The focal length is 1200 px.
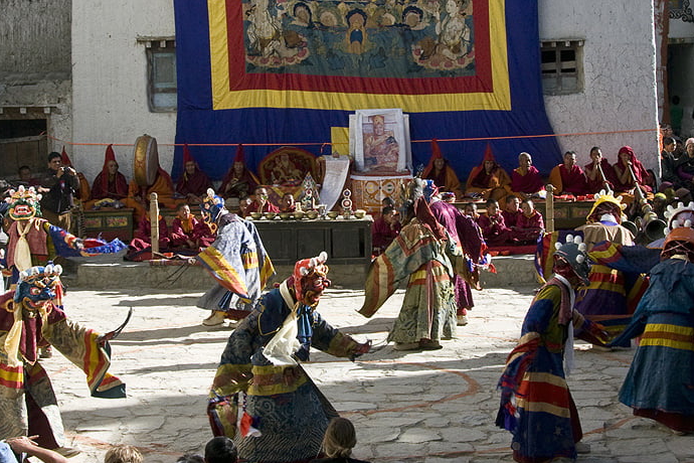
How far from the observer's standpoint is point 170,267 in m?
15.1

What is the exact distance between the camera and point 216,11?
17.8m

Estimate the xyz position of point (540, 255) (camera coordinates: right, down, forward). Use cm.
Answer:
(203, 25, 1265)

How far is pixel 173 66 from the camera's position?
18.4 m

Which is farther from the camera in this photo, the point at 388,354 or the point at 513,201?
the point at 513,201

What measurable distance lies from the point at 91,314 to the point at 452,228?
4.35 meters

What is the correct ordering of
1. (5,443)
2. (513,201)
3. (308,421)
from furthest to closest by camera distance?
(513,201), (308,421), (5,443)

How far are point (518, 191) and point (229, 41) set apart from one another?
15.8ft

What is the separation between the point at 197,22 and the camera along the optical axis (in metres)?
17.8

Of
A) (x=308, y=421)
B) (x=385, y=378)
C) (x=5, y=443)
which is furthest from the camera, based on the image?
(x=385, y=378)

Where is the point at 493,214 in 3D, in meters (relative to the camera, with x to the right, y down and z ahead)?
(1.95, -0.22, 16.00)

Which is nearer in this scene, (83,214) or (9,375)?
(9,375)

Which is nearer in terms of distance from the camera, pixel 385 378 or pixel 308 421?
pixel 308 421

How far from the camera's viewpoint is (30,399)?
27.2 ft

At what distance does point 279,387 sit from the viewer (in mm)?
7828

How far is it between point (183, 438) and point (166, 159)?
9.71m

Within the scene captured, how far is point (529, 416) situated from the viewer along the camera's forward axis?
25.8ft

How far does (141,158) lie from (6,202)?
193 inches

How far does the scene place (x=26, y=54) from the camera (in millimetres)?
20147

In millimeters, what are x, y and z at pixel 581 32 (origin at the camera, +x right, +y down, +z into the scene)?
(3580, -3027, 18226)

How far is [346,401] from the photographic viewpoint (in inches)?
387

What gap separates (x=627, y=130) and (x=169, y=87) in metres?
7.04

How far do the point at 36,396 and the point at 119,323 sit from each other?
4.69m
